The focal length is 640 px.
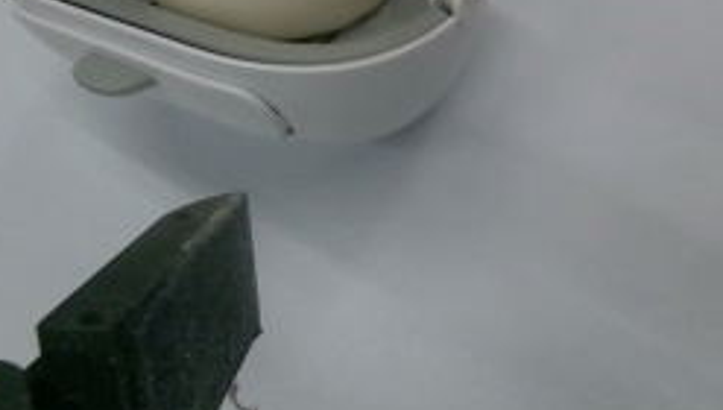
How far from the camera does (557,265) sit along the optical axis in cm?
16.1

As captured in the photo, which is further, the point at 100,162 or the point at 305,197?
the point at 100,162

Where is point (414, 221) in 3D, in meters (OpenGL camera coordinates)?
(0.015, -0.004, -0.179)

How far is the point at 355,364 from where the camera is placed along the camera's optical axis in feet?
0.560

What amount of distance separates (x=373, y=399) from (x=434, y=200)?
0.056 meters

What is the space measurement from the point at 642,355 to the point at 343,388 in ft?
0.251

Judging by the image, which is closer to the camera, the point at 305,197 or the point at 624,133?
the point at 624,133

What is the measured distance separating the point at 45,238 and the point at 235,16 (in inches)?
4.52

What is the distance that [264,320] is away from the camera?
184 millimetres

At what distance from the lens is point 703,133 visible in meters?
0.158

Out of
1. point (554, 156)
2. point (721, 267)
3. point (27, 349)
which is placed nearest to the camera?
point (721, 267)

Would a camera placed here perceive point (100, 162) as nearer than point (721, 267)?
No

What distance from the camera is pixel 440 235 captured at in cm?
17.5

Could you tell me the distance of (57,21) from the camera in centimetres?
16.1

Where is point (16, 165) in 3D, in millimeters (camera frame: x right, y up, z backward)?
(-116, 14, -236)

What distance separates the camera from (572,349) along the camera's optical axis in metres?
0.153

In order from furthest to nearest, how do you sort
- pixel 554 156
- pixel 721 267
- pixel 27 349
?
1. pixel 27 349
2. pixel 554 156
3. pixel 721 267

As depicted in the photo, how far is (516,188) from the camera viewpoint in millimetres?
171

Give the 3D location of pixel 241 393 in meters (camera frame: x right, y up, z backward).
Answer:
(-0.031, -0.051, -0.179)

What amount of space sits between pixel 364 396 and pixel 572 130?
0.299 ft

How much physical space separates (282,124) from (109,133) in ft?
0.343

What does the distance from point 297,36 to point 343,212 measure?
5.5 cm

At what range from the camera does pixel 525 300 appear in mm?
161
